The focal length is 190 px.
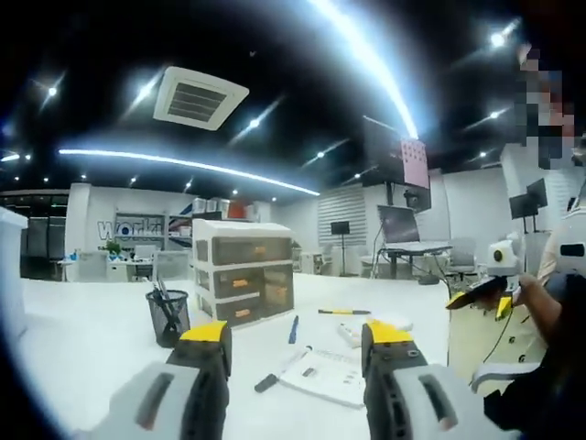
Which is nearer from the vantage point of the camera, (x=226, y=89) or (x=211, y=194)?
(x=226, y=89)

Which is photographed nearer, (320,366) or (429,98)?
(320,366)

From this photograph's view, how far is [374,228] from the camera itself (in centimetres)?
489.6

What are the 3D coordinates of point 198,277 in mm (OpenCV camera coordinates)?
(-255, 113, 445)

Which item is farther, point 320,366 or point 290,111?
point 290,111

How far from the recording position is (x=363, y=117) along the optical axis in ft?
2.732

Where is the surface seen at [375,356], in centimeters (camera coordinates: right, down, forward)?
(3.4, 5.3, 6.6)

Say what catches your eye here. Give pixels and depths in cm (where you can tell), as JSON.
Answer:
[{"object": "blue pen", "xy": [293, 329], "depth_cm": 37.3}, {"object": "white desk", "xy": [83, 348]}, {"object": "white notebook", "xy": [328, 378], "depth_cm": 19.1}, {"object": "yellow pen", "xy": [344, 312], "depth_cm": 46.3}, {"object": "black mesh pen cup", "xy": [168, 317]}, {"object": "black marker", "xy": [272, 378], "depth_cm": 19.7}]

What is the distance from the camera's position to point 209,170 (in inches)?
159.74

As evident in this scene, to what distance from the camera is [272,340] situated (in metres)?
0.330

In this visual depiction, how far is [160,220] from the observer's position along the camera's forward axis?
4109 mm

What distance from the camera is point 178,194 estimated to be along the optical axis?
15.329 ft

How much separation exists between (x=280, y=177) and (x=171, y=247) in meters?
3.320

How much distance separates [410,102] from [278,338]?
3.109 m

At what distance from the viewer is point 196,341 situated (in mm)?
79

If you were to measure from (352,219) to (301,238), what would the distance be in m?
1.684

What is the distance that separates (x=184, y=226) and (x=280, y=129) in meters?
3.549

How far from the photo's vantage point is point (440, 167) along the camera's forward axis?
3692mm
